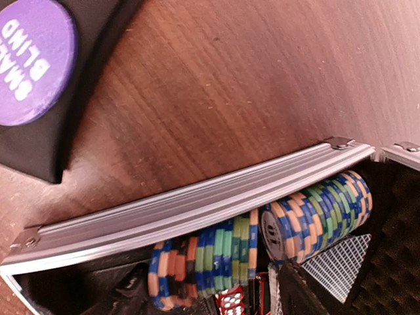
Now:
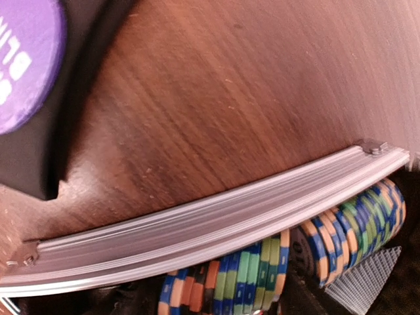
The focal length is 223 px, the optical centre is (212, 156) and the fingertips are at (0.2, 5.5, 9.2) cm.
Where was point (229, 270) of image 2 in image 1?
[206, 245]
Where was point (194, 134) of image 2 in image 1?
[179, 130]
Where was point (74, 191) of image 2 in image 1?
[75, 178]
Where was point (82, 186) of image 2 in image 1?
[82, 174]
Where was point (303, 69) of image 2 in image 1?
[274, 75]
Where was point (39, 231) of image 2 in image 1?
[41, 217]
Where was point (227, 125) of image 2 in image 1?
[206, 122]
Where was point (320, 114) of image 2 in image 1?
[291, 114]
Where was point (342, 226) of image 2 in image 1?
[309, 211]
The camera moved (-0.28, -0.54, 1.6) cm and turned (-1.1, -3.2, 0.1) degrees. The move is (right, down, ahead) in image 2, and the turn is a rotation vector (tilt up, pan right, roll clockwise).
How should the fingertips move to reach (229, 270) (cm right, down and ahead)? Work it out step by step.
Match in image 1: (206, 245)
Lens distortion: too large to triangulate
Depth ~ 6.6 cm
Right of the camera ~ 0.5 cm
Down from the camera ~ 3.7 cm
Offset = (right, down, depth) - fingertips = (0.5, 3.7, 6.6) - (0.2, 5.5, 9.2) = (0.3, -1.8, -2.6) cm
Between the fingers? no
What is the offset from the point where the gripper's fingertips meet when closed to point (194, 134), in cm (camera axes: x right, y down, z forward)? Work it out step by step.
Match in image 1: (179, 130)
Lens distortion: small
Corrected for the turn = (179, 130) rotated by (1.1, 3.2, -0.1) degrees = (192, 126)
Disparity in y = 126 - 134 = -8 px, too small to triangulate
Depth ~ 8.5 cm
Right of the camera = (x - centre x) * depth / focal length = (194 - 212) * 8.5 / 223 = -0.7 cm
Down from the camera = (y - centre y) * depth / focal length = (134 - 156) * 8.5 / 223 = -0.8 cm
Offset = (right, down, depth) - fingertips = (-0.7, -0.8, 8.5) - (0.2, 5.5, 9.2) = (-0.9, -6.3, -0.7) cm
Between the fingers? no
